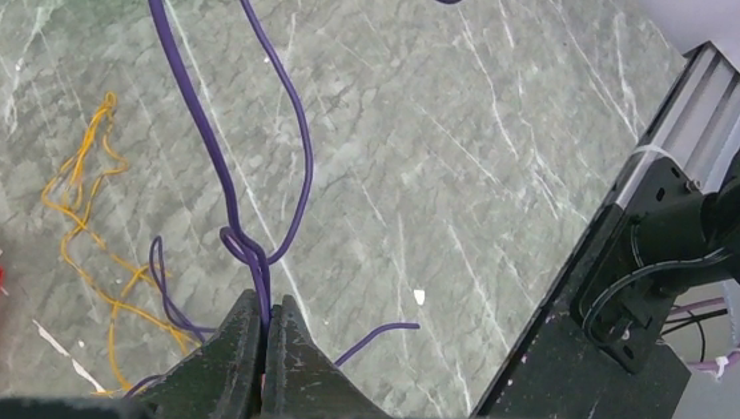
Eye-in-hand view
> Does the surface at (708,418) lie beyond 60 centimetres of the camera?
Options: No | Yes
No
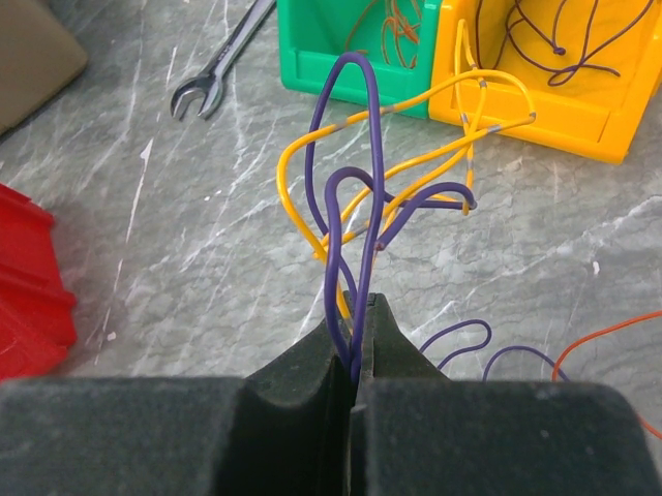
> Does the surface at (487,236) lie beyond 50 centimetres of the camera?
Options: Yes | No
No
